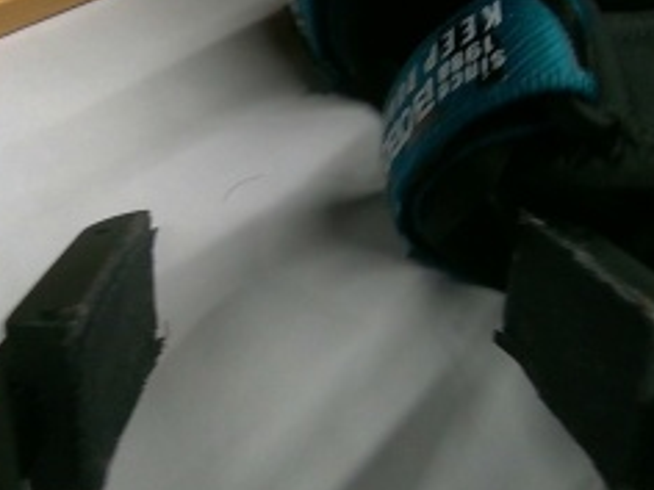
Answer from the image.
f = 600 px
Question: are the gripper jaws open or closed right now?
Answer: open, wide apart

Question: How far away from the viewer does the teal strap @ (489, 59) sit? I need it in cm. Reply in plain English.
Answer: The teal strap @ (489, 59) sits 9.0cm from the camera.

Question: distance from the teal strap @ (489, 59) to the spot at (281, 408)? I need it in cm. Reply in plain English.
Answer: A string stretched from the teal strap @ (489, 59) to the spot at (281, 408) would measure 7.1cm.

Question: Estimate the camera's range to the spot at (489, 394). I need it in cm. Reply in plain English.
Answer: The camera's distance to the spot at (489, 394) comes out to 12.6cm.

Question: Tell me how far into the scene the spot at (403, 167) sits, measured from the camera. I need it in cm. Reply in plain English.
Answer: Relative to the camera, the spot at (403, 167) sits at a depth of 10.2cm.

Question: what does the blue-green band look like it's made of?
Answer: woven fabric webbing

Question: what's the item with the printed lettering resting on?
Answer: It's resting on a white, wrinkled cloth-like surface.

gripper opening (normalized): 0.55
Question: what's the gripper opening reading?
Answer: The normalized gripper opening reads 0.55.

